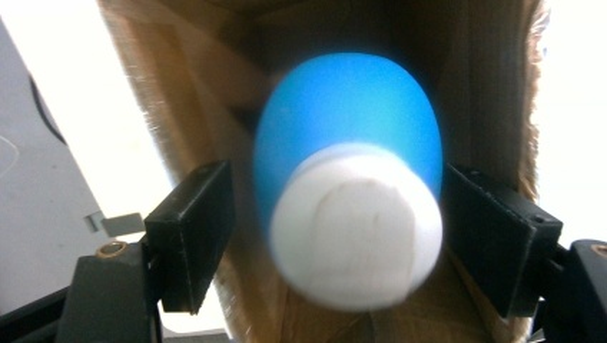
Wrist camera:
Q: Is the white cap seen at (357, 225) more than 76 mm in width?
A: no
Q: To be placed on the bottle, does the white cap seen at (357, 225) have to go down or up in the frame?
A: up
